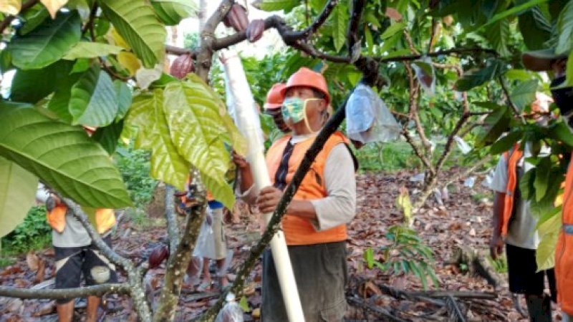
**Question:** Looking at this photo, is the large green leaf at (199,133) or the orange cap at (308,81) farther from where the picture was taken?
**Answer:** the orange cap

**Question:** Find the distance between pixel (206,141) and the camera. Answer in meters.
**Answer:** 1.61 m

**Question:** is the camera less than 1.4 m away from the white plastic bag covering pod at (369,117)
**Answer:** no

